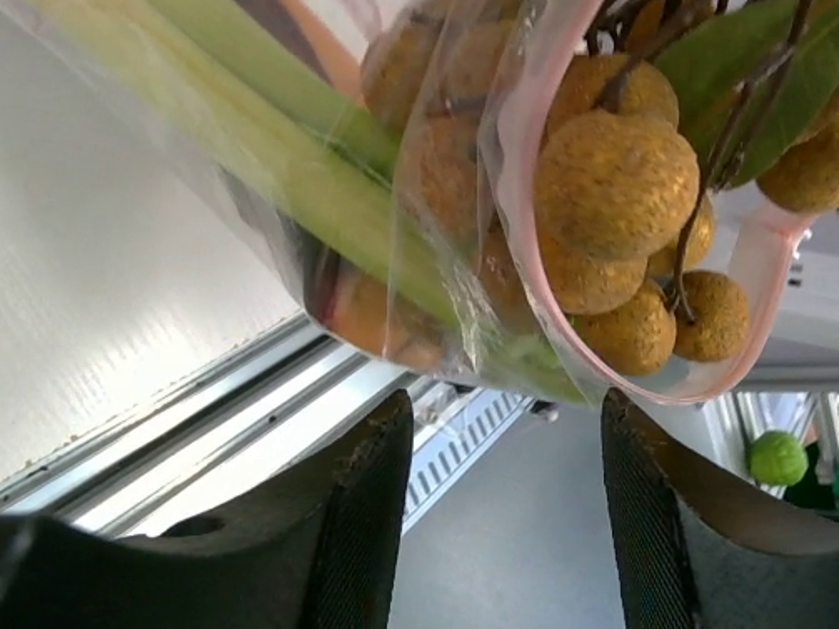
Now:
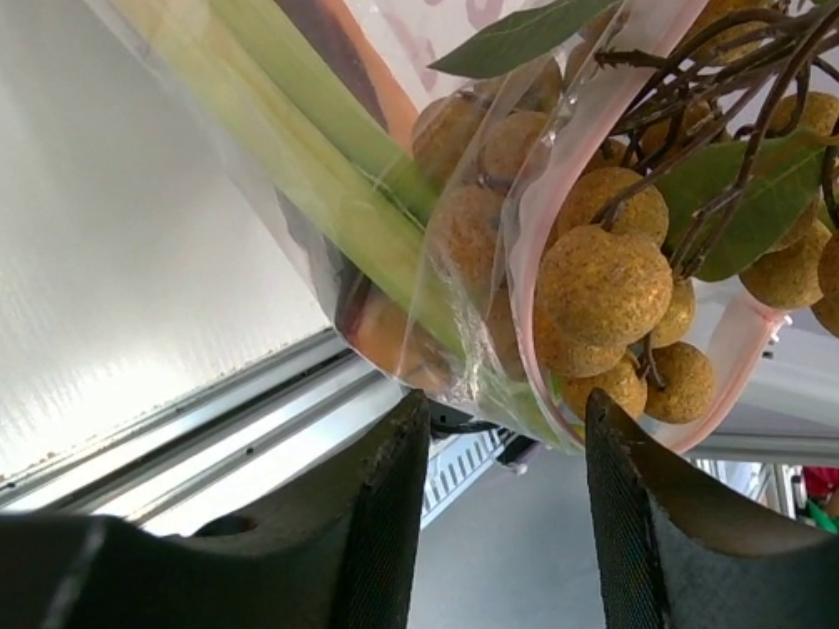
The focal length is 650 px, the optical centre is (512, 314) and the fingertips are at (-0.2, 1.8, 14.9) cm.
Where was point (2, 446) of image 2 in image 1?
[26, 432]
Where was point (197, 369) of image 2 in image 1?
[208, 344]
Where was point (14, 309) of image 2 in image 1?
[18, 299]
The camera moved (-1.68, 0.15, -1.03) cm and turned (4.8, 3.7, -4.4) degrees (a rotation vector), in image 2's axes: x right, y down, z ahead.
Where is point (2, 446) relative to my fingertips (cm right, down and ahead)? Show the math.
In image 1: (26, 432)
Lens distortion: small
Corrected for the turn = (26, 432) rotated by (-4.8, -3.7, 4.4) degrees = (-63, 455)
Disparity in x = -63 - 2 = -65 px
Pixels from centre = -63 - 512 = -575 px
Depth = (focal length * move right - pixels from centre * move ahead) / disparity = (650 * (-1.68) - (-575) * (-1.03)) / (-65) = (-1092 - 592.25) / (-65) = -1684.25 / (-65) = 25.9 cm
Right of the camera: about -20.7 cm
Down from the camera: about 5.4 cm
Offset = (right, down, depth) - fingertips = (-20.7, 5.4, 25.9) - (-0.2, 1.8, 14.9) = (-20.5, 3.6, 11.0) cm
Between the fingers? no
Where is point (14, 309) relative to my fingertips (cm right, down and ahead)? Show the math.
In image 1: (18, 299)
Lens distortion: small
Corrected for the turn = (18, 299) rotated by (-4.8, -3.7, 4.4) degrees = (-51, 313)
Disparity in x = -51 - 14 = -65 px
Pixels from centre = -51 - 512 = -563 px
Depth = (focal length * move right - pixels from centre * move ahead) / disparity = (650 * (-1.68) - (-563) * (-1.03)) / (-65) = (-1092 - 579.89) / (-65) = -1671.89 / (-65) = 25.7 cm
Right of the camera: about -20.0 cm
Down from the camera: about -0.1 cm
Offset = (right, down, depth) - fingertips = (-20.0, -0.1, 25.7) - (-0.2, 1.8, 14.9) = (-19.8, -1.9, 10.8) cm
Between the fingers? no
